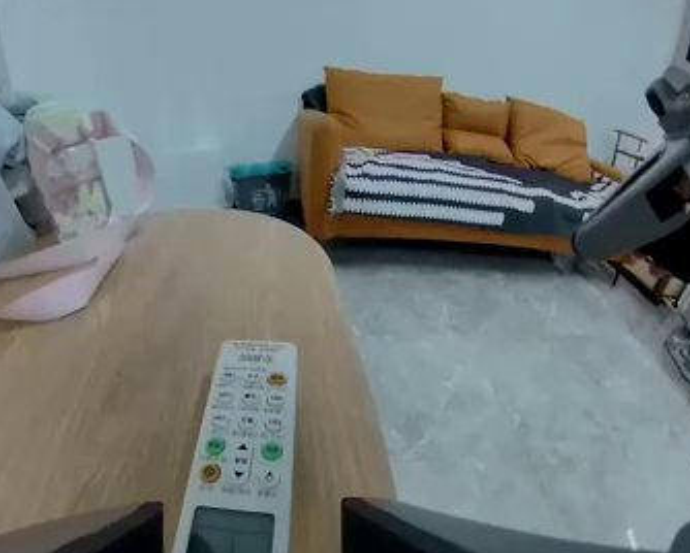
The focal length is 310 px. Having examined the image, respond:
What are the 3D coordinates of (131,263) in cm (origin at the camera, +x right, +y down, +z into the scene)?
(-22.6, -2.5, 29.0)

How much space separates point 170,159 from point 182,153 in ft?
0.22

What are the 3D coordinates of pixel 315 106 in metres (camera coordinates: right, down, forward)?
(-0.103, -0.780, 1.411)

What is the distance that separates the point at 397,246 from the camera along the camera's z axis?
1460 mm

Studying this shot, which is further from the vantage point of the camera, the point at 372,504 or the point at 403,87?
the point at 403,87

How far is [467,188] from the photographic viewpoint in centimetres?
112.0

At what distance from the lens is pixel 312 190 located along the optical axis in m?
1.05

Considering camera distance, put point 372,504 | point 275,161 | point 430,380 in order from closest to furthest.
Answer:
point 372,504 → point 430,380 → point 275,161

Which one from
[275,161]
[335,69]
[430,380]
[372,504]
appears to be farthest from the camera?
[275,161]

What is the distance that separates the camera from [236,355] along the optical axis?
0.16 metres

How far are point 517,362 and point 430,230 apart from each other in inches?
20.46

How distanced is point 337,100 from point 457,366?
45.02 inches

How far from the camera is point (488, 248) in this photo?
158.1 centimetres

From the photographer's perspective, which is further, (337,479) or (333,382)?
(333,382)

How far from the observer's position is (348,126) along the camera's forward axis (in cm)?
134.3

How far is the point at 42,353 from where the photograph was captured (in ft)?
0.54

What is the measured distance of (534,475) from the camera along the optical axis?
59.8 centimetres

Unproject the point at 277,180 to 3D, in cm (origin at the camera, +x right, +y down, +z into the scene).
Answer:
(-28.5, -44.0, 140.8)

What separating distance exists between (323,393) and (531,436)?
76.7 centimetres

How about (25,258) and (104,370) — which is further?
(25,258)

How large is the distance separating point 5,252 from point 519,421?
111.0cm

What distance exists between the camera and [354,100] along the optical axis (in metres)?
1.33

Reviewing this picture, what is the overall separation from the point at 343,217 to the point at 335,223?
35mm
